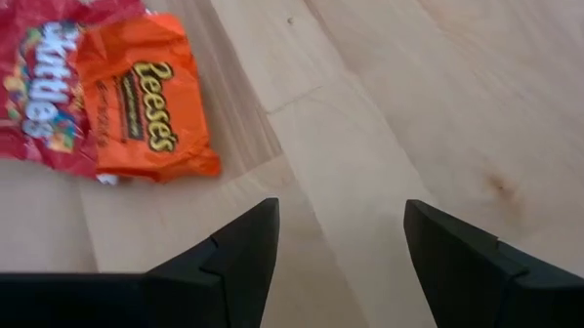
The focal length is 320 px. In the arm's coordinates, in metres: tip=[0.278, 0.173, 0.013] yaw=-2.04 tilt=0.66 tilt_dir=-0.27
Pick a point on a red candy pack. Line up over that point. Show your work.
Red candy pack: at (46, 137)
Where the gripper would land: (349, 214)
Error right in the image: about -0.127 m
Error up in the image: about 0.032 m
Image right, in the arm's axes = (cos(yaw), sin(yaw)) = (cos(-2.04), sin(-2.04)) = (-0.452, -0.892)
Image up, in the arm's axes = (-sin(yaw), cos(yaw)) = (0.892, -0.452)
Move = error right * image right + error up * image up = -0.127 * (-0.452, -0.892) + 0.032 * (0.892, -0.452) = (0.086, 0.099) m
Target = tip + move = (0.278, 0.173) + (0.086, 0.099) = (0.364, 0.272) m
Length of the move = sqrt(0.086^2 + 0.099^2) = 0.131 m
Lined up before the move (within 0.02 m)? 0.131 >= 0.02, so no
